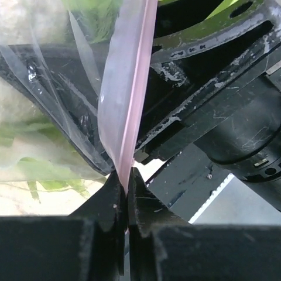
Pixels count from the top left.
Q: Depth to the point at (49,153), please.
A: It's roughly 27.1 cm from the lens.
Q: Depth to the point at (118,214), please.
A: It's roughly 8.3 cm from the lens.
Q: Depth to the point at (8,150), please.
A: It's roughly 26.0 cm from the lens.
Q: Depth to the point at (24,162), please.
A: It's roughly 26.6 cm from the lens.
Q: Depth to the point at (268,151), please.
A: It's roughly 14.9 cm from the lens.
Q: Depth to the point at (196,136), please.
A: It's roughly 13.6 cm from the lens.
